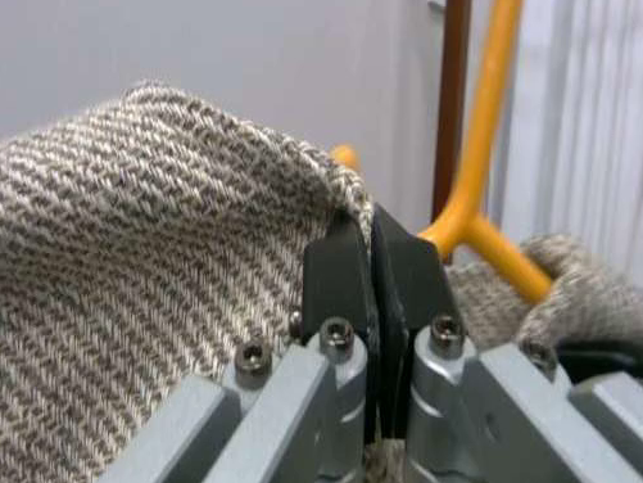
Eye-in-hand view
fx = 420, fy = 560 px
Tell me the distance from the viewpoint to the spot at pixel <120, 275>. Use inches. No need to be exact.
It's about 6 inches away.
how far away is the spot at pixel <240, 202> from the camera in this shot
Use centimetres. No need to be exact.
About 14 centimetres.
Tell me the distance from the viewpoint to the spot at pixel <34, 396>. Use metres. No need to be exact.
Estimated at 0.14 metres.
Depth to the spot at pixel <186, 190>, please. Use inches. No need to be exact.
Its depth is about 5 inches.
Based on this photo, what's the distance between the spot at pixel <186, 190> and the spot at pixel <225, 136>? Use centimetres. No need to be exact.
roughly 2 centimetres
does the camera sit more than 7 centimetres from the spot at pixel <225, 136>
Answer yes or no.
yes
